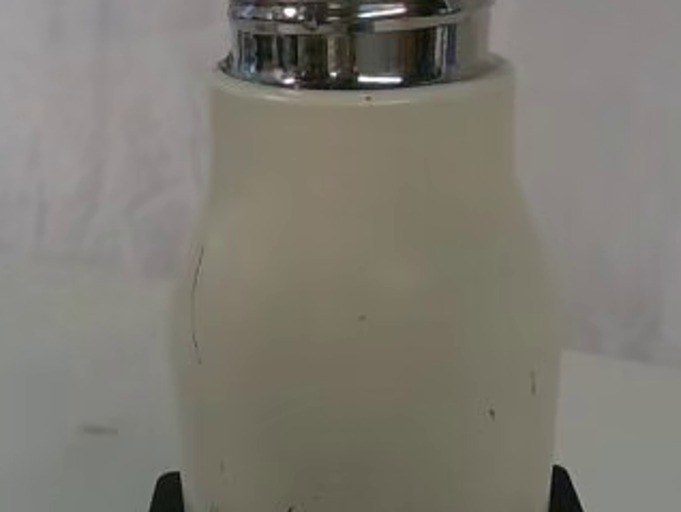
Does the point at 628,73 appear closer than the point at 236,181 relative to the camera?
No

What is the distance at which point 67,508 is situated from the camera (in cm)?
35.0

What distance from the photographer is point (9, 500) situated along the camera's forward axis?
354mm

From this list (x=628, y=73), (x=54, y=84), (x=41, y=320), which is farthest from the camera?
(x=54, y=84)

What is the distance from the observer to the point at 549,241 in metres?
0.519

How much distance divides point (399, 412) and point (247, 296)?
2.8 centimetres

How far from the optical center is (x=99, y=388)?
44.1cm

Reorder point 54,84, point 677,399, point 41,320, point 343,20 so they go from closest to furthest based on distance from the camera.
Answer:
point 343,20 → point 677,399 → point 41,320 → point 54,84

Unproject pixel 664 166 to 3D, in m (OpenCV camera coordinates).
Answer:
(0.184, -0.051, 0.479)

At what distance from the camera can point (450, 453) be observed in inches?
5.04

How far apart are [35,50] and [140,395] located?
1.002 ft

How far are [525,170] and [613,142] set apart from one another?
0.053m

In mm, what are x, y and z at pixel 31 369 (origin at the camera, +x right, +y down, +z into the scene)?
(-169, 62, 461)

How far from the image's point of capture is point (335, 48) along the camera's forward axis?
0.373 ft

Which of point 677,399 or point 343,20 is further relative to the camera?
point 677,399

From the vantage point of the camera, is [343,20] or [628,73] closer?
[343,20]

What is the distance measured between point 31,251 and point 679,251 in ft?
1.587

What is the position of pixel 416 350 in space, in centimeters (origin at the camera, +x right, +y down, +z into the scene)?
(1.1, 1.3, 12.1)

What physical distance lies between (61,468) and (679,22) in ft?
1.264

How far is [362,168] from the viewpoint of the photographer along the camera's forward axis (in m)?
0.115

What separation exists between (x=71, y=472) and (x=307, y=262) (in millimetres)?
293

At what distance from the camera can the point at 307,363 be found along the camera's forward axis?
0.398 feet

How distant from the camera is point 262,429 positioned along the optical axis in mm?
127
